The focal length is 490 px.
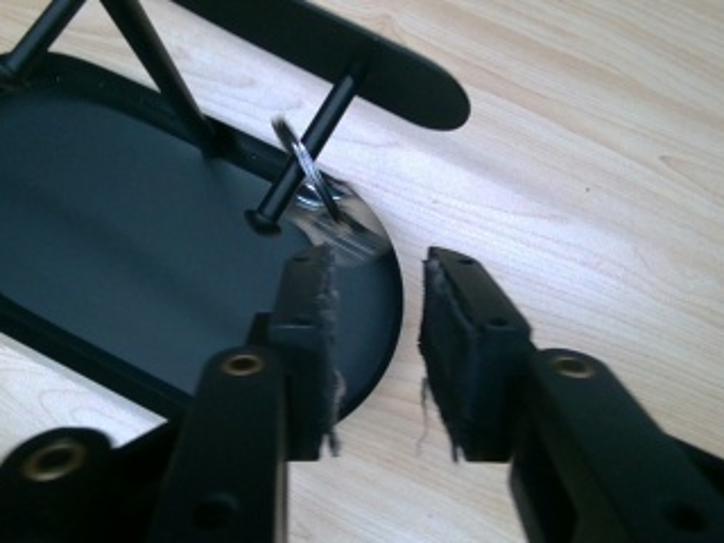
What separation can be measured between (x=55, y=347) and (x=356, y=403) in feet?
0.583

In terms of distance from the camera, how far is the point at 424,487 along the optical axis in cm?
27.7

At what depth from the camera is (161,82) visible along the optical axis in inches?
8.27

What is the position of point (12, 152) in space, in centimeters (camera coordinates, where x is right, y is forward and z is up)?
(-21.3, 28.7, 7.3)

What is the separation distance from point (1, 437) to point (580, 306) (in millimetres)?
344

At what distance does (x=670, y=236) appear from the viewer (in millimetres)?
306

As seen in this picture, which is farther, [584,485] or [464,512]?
[464,512]

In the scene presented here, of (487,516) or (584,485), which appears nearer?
(584,485)

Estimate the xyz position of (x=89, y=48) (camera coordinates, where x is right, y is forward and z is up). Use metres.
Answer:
(-0.173, 0.301, 0.141)

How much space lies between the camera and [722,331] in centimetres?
30.0

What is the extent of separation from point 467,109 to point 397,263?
0.187 m

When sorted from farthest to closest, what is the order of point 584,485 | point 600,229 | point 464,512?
point 600,229
point 464,512
point 584,485

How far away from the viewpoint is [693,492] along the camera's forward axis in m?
0.053

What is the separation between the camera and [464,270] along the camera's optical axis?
0.322ft

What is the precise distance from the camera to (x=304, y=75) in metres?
0.305

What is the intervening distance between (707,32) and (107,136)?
385mm

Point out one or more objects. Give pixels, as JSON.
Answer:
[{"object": "key ring", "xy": [306, 170]}]

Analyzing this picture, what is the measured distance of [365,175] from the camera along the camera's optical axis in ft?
0.985
